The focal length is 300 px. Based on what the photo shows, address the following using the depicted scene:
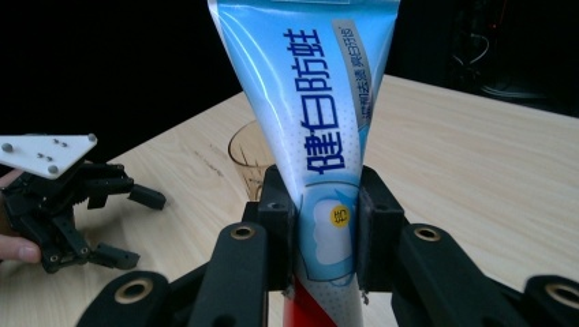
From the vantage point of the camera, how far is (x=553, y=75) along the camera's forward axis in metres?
1.277

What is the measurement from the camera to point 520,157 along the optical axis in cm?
30.9

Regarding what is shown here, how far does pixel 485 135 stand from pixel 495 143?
17mm

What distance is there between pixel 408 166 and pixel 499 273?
0.446 feet

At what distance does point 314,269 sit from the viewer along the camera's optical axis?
0.082m

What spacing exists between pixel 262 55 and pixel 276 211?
0.043 m

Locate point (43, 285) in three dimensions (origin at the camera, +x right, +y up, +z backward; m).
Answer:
(-0.263, -0.131, -0.315)

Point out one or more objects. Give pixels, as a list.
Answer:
- amber glass cup (247, 158)

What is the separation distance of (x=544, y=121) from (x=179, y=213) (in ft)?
1.447

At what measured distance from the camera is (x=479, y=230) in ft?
0.844

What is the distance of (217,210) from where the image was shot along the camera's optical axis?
344 millimetres

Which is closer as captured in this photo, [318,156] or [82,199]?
[318,156]

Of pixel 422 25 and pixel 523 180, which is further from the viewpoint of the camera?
pixel 422 25

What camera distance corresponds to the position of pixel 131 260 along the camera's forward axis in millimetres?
285

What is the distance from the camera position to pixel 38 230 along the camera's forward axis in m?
0.261

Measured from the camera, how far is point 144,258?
12.33 inches

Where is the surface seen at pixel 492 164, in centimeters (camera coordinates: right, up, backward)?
(21.4, -0.1, -31.1)

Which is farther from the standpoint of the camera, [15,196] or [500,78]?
[500,78]
